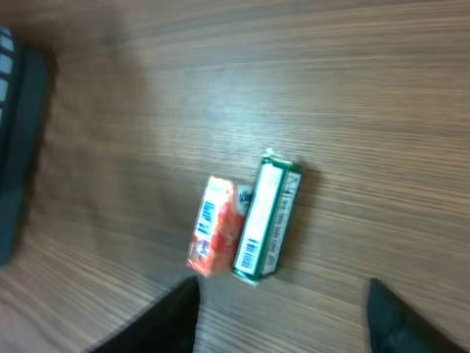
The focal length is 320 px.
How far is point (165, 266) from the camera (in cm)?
31.9
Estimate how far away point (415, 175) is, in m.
0.228
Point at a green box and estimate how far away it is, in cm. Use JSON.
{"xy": [278, 180], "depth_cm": 23.8}
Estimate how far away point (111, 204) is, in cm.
36.2
